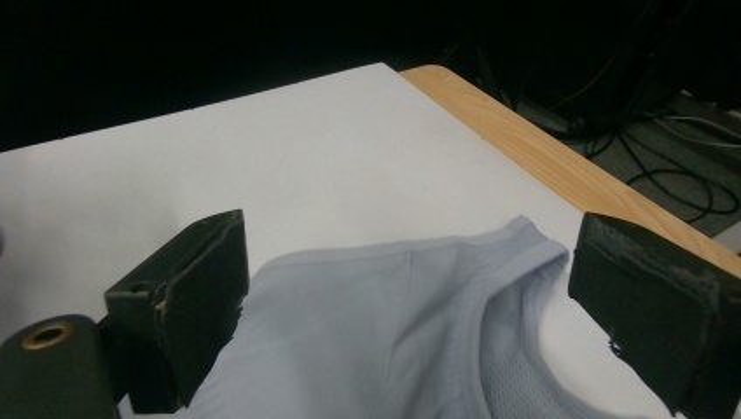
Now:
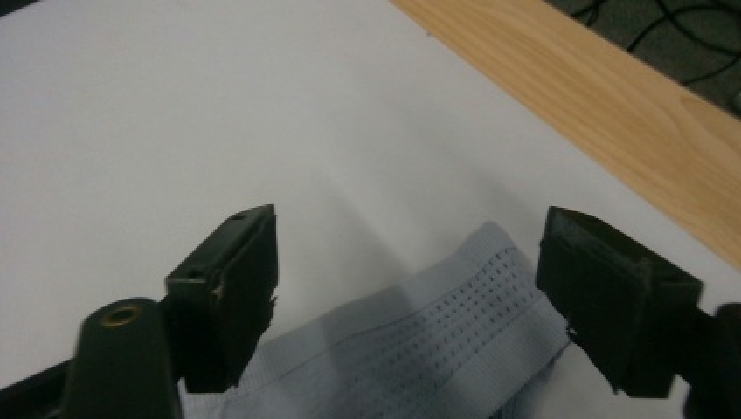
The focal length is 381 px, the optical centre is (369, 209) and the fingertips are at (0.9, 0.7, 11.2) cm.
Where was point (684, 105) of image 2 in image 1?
[629, 195]
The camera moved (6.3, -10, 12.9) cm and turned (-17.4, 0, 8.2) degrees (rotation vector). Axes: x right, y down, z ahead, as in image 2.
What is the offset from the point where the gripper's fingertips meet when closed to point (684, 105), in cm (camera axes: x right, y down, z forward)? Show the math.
In image 1: (629, 195)
Lens distortion: small
Corrected for the turn = (629, 195) rotated by (17.4, 0, -8.2) degrees = (635, 33)
Disparity in y = 33 - 105 = -72 px
Pixels from centre = 33 - 209 = -176 px
Depth = (focal length * move down - pixels from centre * move ahead) / disparity = (381 * (-10) - (-176) * 12.9) / (-72) = (-3810 - (-2270.4)) / (-72) = -1539.6 / (-72) = 21.4 cm
Right of the camera = (x - centre x) * depth / focal length = (684 - 369) * 21.4 / 381 = 17.7 cm
Down from the camera = (y - centre y) * depth / focal length = (105 - 209) * 21.4 / 381 = -5.8 cm
Offset = (right, down, depth) - fingertips = (17.7, -5.8, 21.4) - (0.9, 0.7, 11.2) = (16.8, -6.5, 10.2) cm
Between the fingers? no
